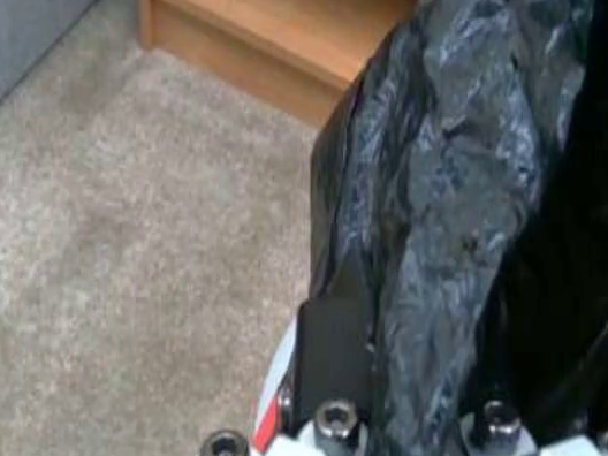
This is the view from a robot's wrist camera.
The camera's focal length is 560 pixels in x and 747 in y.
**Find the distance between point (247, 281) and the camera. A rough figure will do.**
20 inches

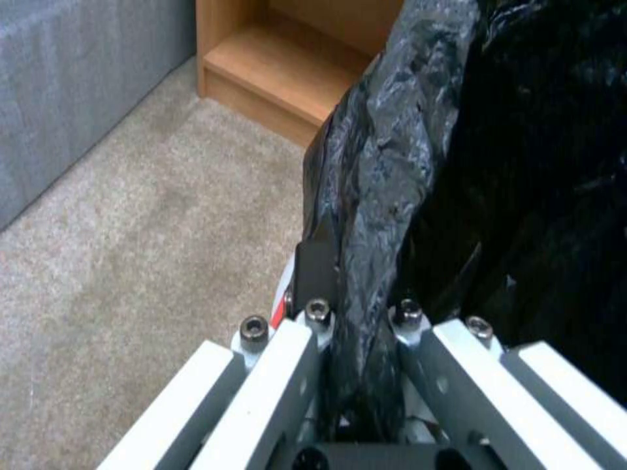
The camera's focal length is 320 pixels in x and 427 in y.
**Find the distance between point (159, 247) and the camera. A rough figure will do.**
18 inches

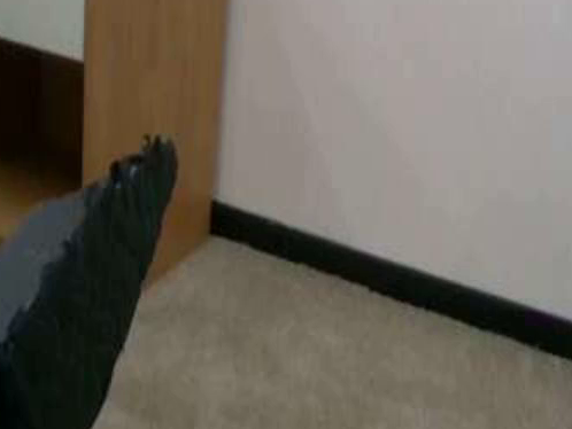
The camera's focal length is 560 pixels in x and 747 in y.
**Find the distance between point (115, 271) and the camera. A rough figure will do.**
4 inches

